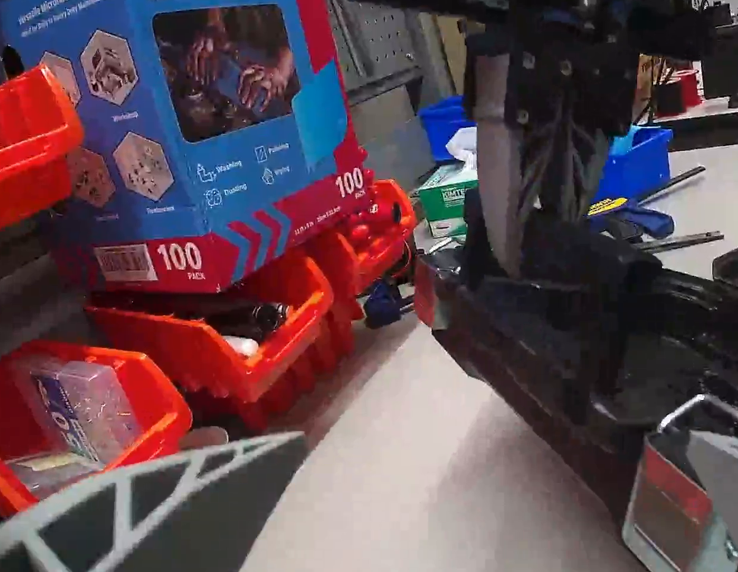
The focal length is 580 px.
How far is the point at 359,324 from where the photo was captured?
2.135ft

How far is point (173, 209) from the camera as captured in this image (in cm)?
36.4

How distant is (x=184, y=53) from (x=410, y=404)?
0.304 metres

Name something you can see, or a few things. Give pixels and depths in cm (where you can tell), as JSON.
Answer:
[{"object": "silver latch", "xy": [671, 526]}, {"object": "blue cloth box", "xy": [196, 65], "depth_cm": 35.1}]

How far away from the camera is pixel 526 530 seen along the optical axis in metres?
0.320

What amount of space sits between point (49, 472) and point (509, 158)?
1.040 ft

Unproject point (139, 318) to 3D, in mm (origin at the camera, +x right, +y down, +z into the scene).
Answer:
(-158, 22, 415)

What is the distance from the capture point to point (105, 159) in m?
0.374

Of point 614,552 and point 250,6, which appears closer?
point 614,552

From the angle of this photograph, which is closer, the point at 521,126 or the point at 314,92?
the point at 521,126

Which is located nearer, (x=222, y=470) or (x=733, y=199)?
(x=222, y=470)

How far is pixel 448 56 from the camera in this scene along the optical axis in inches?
46.79

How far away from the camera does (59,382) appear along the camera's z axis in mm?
351

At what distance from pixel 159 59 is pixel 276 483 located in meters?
0.296

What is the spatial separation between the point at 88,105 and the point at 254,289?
6.87 inches

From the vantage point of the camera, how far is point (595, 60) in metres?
0.189

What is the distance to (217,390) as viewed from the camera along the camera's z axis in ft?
1.368

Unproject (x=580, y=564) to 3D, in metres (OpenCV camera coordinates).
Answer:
(0.109, 0.150, 0.285)
